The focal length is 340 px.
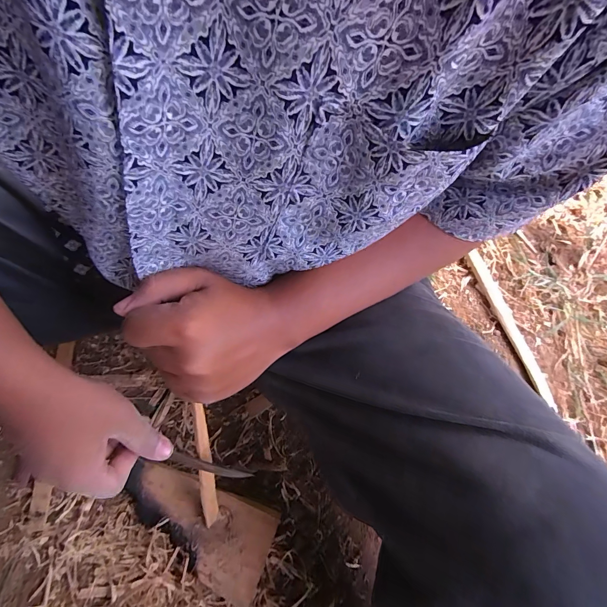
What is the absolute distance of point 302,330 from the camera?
28.9cm

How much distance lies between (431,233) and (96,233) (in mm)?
246

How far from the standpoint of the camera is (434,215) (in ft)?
0.870

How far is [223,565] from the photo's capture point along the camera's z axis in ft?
1.217

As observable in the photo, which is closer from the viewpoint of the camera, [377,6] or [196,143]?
[377,6]

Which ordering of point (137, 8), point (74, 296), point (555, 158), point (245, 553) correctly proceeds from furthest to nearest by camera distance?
1. point (245, 553)
2. point (74, 296)
3. point (555, 158)
4. point (137, 8)

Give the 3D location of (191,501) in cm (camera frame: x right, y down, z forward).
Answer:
(-12.7, 22.3, 39.4)

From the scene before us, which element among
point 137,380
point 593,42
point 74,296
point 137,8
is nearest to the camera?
point 137,8

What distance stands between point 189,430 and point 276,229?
0.331m

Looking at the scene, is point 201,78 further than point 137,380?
No

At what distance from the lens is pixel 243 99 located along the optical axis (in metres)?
0.167

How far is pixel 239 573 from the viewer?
369mm

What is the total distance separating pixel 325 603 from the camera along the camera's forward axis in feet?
1.255

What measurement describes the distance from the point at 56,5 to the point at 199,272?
0.167m

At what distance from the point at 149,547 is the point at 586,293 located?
0.801 meters

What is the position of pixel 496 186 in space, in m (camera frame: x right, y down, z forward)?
(0.140, -0.086, 0.252)

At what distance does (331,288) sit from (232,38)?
6.93 inches

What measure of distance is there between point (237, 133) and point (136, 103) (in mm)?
50

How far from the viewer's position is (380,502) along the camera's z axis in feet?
0.882

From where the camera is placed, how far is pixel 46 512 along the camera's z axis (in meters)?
0.398

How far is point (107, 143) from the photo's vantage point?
165 mm

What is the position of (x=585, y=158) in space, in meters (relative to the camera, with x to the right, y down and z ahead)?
(0.173, -0.090, 0.214)

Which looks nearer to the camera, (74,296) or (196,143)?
(196,143)
